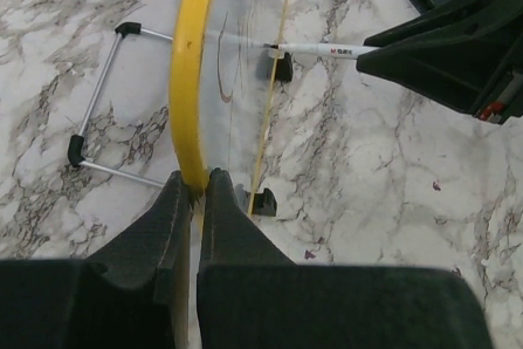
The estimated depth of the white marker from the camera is thirty-three centimetres.
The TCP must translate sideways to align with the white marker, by eight centimetres right.
